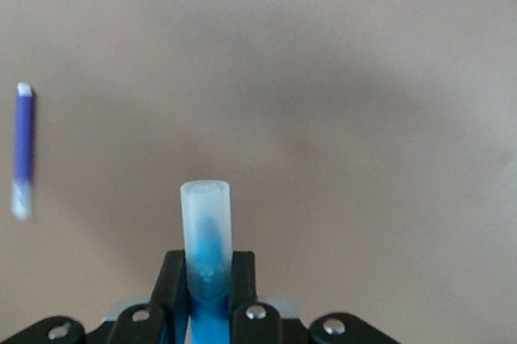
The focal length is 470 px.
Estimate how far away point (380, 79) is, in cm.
34.3
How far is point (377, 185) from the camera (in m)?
0.344
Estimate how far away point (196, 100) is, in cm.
40.4
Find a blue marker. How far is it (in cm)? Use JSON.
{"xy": [204, 198], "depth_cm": 14.0}
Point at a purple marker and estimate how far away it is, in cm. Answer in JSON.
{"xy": [25, 102], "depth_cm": 47.0}
